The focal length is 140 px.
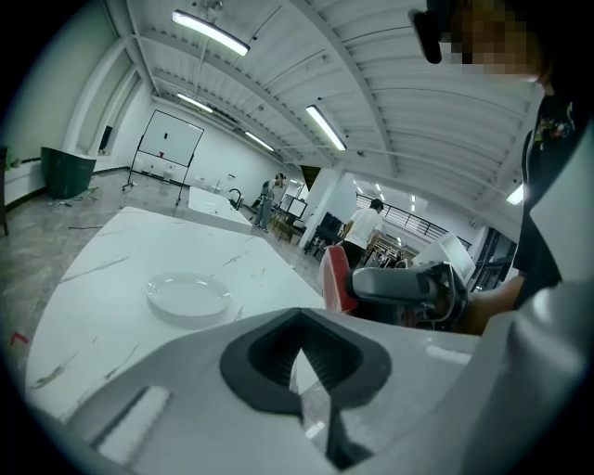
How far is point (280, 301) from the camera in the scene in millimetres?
400

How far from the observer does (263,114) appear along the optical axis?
3.08 metres

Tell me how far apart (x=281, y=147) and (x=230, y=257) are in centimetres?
504.2

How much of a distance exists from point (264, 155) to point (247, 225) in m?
4.39

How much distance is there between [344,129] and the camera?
2.41 m

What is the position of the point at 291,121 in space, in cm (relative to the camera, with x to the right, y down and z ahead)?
(-14.2, -272.7, 272.0)

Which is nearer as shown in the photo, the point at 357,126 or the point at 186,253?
the point at 186,253

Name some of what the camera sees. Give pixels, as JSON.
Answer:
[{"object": "clear round plate", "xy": [188, 293]}]

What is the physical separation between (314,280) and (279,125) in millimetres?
4236

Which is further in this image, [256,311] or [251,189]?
[251,189]

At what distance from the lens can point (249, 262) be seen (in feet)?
1.73

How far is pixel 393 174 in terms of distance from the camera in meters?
2.69

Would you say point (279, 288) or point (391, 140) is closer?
point (279, 288)

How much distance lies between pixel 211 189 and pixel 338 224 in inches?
188.30

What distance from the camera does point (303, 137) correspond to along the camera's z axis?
358.8 centimetres

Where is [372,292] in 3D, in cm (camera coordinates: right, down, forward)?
(6.2, 4.6, 10.3)

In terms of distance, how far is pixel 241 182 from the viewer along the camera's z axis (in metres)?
4.93

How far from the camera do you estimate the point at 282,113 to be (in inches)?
99.28
